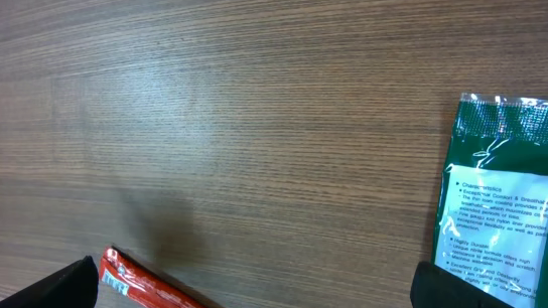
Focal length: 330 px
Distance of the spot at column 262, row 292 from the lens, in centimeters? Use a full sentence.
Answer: The spot at column 262, row 292 lies at roughly 25.4 centimeters from the camera.
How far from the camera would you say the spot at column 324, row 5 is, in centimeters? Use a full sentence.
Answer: From the lens, the spot at column 324, row 5 is about 23.5 centimeters away.
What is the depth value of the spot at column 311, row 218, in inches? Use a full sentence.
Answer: The range from the camera to the spot at column 311, row 218 is 9.5 inches.
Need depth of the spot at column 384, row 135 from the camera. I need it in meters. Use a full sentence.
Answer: From the lens, the spot at column 384, row 135 is about 0.227 meters away.
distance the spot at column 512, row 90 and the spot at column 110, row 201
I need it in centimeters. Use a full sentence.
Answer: Going straight from the spot at column 512, row 90 to the spot at column 110, row 201 covers 31.8 centimeters.
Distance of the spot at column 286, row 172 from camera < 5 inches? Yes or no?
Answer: no
